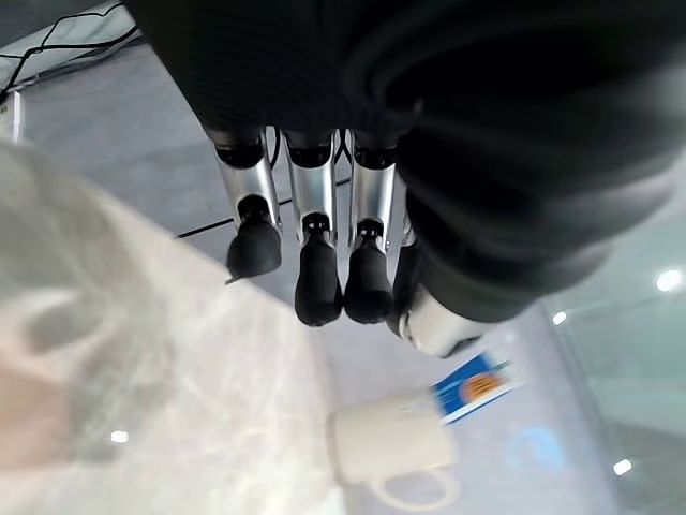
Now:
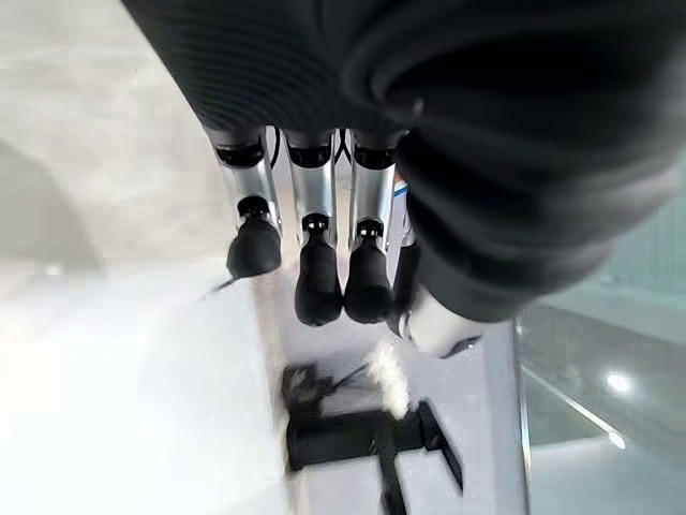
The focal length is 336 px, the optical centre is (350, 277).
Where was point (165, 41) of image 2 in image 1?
on the gripper
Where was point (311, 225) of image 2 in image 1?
on the gripper
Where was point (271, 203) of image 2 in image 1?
on the gripper
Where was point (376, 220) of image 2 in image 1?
on the gripper
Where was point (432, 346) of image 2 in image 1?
on the gripper
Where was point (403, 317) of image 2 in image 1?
on the gripper
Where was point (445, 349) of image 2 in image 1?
on the gripper
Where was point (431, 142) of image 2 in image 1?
on the gripper
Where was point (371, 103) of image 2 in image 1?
on the gripper
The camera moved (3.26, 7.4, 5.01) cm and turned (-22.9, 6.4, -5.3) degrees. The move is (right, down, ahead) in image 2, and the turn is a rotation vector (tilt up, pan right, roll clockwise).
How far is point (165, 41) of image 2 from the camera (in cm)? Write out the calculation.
Match in image 1: it moves with the camera, so can't triangulate
Depth by eye ≈ 6.2 cm
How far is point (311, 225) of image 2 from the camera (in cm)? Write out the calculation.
Match in image 1: it moves with the camera, so can't triangulate
Depth by eye ≈ 15.7 cm
